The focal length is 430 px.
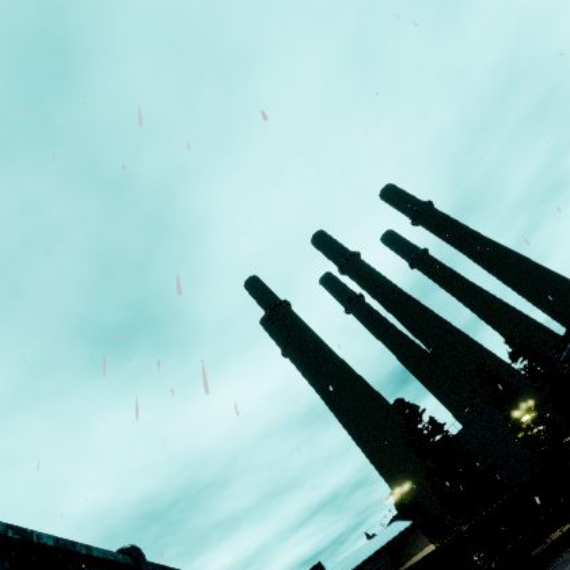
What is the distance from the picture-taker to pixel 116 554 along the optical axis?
2765 centimetres

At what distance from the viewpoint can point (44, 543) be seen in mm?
21082

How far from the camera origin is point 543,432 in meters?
45.9

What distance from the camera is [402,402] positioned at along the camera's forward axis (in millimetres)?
52927

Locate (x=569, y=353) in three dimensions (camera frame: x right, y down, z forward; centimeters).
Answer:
(333, 88, 554)

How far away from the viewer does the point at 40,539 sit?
826 inches

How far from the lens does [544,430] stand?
1819 inches

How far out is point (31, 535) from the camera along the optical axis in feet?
67.5

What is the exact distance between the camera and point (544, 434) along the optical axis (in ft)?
149

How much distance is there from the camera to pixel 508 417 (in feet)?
158
